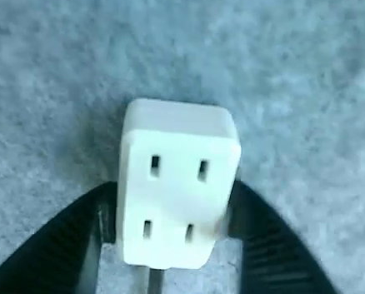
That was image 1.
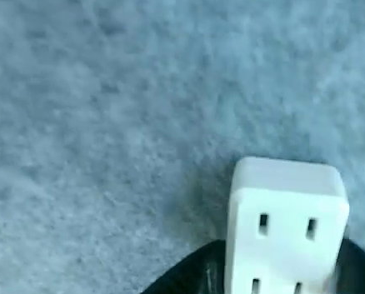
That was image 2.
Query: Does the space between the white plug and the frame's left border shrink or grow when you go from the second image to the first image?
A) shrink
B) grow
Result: A
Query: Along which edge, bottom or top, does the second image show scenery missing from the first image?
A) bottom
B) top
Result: B
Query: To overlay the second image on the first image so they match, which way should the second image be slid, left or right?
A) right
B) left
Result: B
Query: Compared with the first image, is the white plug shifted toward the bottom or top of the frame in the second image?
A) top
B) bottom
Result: B
